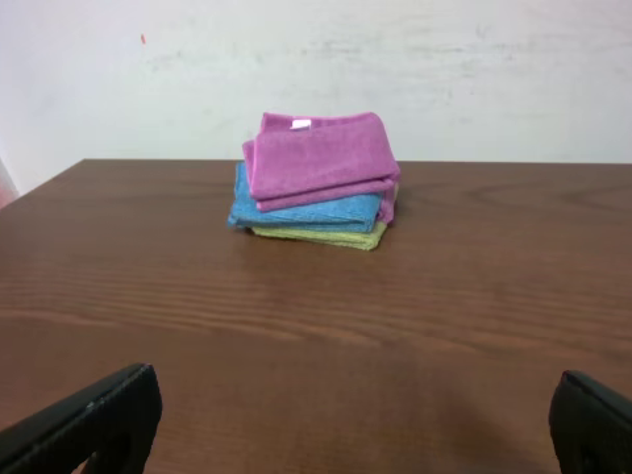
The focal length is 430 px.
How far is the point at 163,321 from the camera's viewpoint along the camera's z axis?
37.3 cm

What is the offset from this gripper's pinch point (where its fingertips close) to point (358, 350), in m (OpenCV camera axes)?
(0.025, 0.052, 0.225)

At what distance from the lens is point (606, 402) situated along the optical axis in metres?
0.072

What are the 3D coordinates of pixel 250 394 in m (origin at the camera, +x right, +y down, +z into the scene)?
(-0.044, 0.109, 0.299)

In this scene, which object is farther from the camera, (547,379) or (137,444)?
(547,379)

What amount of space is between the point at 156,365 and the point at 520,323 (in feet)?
0.928

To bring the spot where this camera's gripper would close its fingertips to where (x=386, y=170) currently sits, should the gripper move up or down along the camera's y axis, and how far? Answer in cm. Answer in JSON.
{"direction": "up", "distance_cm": 9.7}

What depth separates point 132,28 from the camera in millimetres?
634

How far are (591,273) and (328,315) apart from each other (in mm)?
238

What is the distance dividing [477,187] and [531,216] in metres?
0.088

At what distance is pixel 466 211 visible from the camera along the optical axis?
0.475 meters

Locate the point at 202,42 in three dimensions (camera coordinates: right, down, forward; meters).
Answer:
(-0.160, -0.276, 0.620)

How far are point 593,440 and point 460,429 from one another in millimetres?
201

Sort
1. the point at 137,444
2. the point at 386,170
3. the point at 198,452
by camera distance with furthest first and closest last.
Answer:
the point at 386,170 > the point at 198,452 > the point at 137,444

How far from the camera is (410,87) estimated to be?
1.912 feet

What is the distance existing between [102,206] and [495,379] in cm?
52.1

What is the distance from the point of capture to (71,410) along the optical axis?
0.241 feet

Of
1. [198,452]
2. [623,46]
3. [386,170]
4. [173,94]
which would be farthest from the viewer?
[173,94]

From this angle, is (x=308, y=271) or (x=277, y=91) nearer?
(x=308, y=271)

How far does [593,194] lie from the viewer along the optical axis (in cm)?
48.0

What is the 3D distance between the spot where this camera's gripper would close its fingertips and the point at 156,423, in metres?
0.045

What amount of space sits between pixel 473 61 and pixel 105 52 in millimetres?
533

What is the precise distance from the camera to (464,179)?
0.545 metres

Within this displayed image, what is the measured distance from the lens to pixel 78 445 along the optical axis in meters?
0.073

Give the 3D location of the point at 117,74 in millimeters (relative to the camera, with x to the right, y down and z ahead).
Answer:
(-300, -248, 675)

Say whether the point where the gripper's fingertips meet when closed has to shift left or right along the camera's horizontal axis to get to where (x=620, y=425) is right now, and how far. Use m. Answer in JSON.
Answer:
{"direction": "right", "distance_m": 0.044}

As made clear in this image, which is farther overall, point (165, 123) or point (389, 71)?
point (165, 123)
